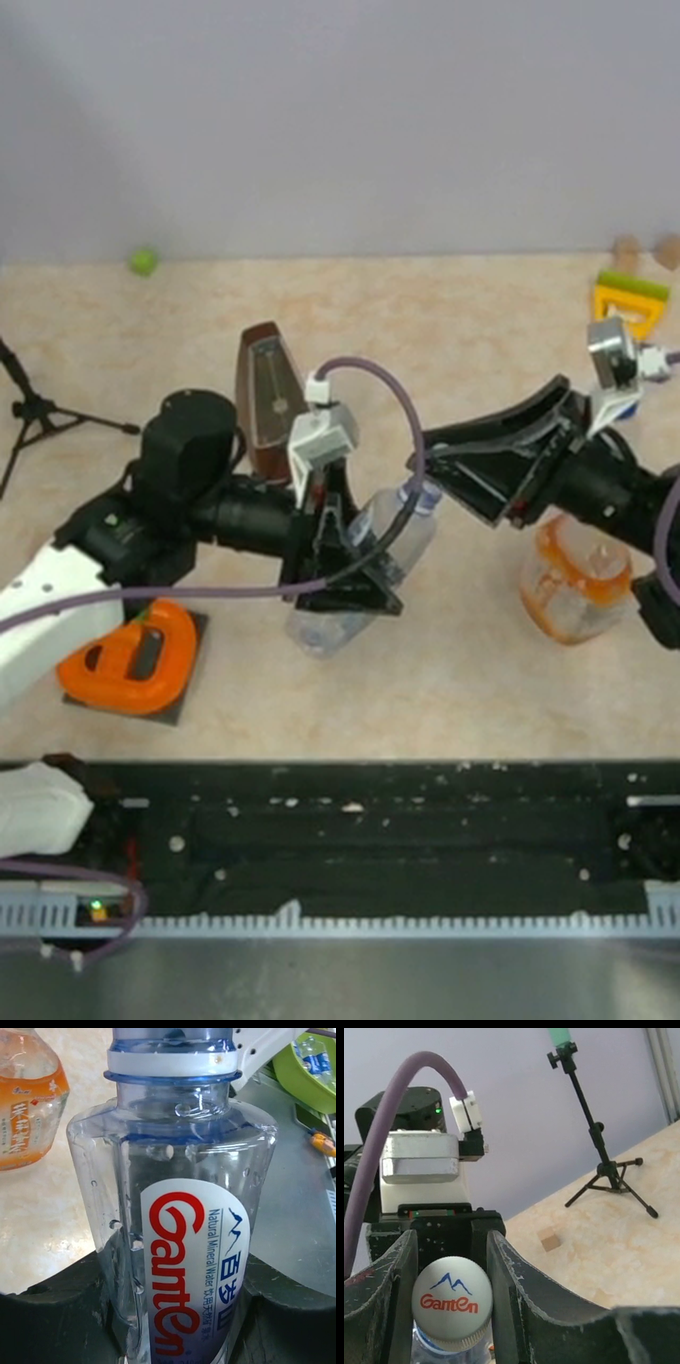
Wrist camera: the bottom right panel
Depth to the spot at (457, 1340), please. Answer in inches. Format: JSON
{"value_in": 4.4}
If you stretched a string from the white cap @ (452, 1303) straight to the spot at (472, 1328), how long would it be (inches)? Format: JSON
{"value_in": 0.4}
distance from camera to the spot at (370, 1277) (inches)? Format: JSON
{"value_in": 3.5}
